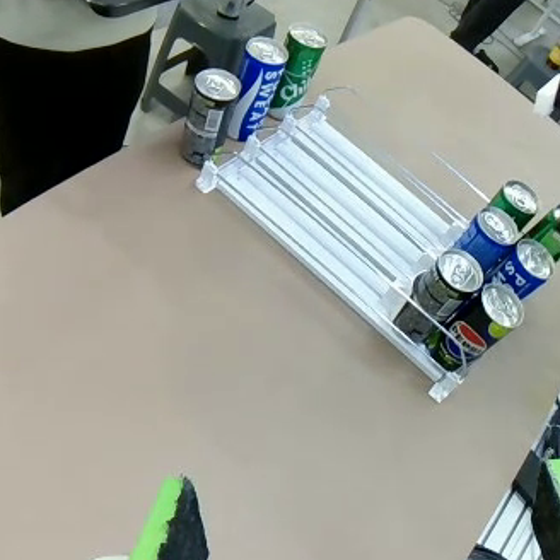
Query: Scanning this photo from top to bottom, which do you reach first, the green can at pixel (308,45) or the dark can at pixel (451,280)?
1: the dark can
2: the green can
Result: 2
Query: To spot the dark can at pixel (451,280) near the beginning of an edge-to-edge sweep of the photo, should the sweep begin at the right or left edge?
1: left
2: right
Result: 2
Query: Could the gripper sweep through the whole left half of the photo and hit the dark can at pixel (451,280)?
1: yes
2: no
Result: 2
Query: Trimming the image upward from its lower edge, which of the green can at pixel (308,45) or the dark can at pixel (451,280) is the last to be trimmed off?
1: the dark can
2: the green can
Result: 2
